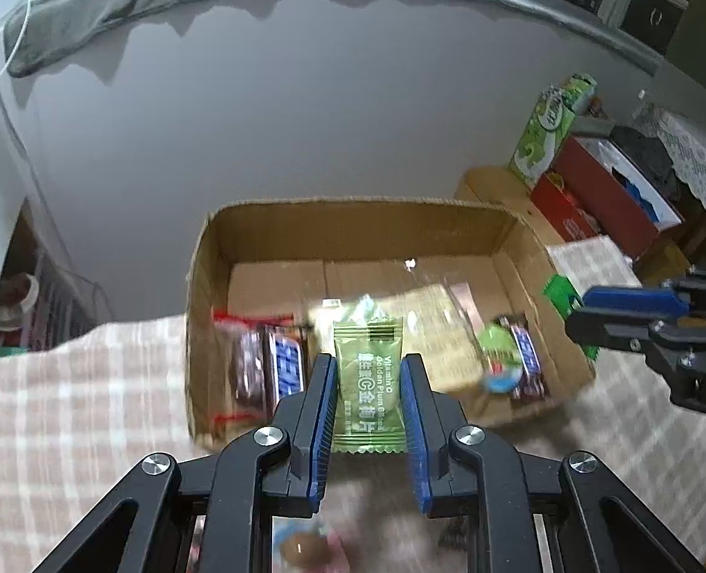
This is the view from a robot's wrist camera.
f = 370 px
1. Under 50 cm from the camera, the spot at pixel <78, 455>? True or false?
true
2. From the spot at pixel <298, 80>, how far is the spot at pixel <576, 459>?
roughly 62.4 cm
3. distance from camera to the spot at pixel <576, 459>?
roughly 6.5 cm
